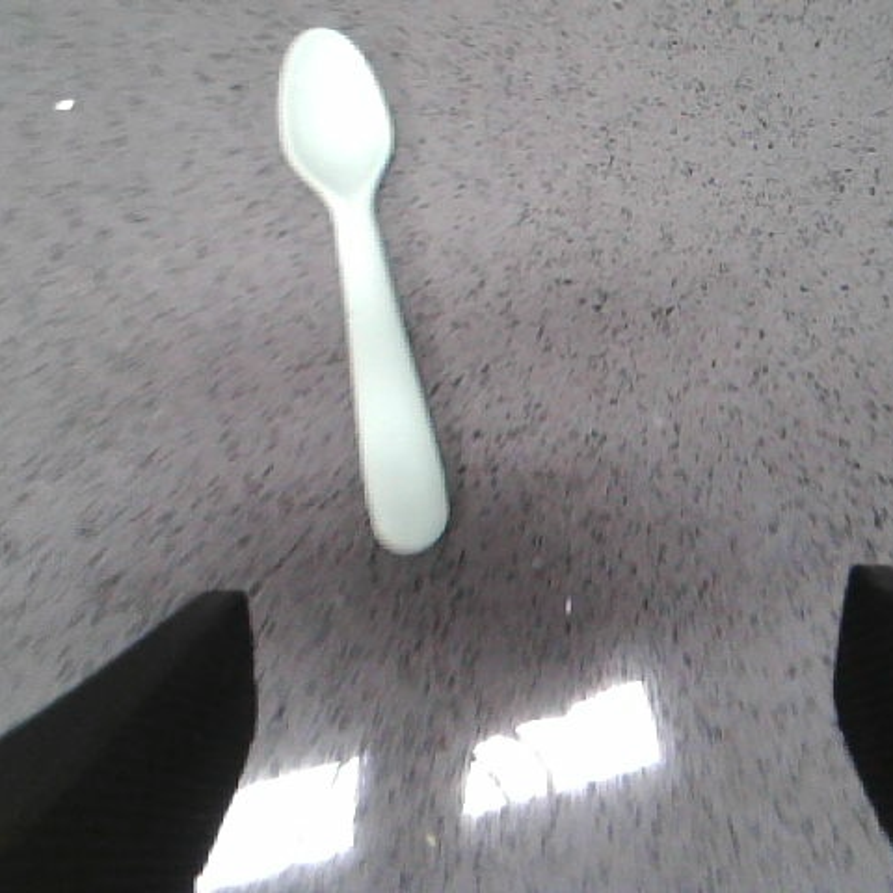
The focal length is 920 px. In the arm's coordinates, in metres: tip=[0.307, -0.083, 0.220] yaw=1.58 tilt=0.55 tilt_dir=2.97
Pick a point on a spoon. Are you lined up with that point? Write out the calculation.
Spoon: at (335, 125)
Going straight down, the gripper lands at: (471, 591)
Error right in the image: about -0.045 m
Error up in the image: about 0.141 m
Image right, in the arm's axes = (cos(yaw), sin(yaw)) = (cos(1.58), sin(1.58)) = (-0.009, 1.000)
Image up, in the arm's axes = (-sin(yaw), cos(yaw)) = (-1.000, -0.009)
Move = error right * image right + error up * image up = -0.045 * (-0.009, 1.000) + 0.141 * (-1.000, -0.009) = (-0.141, -0.046) m
New position = tip + move = (0.307, -0.083) + (-0.141, -0.046) = (0.166, -0.129) m
Length of the move = sqrt((-0.141)^2 + (-0.046)^2) = 0.148 m
Lined up (within 0.02 m)? 0.148 >= 0.02, so no
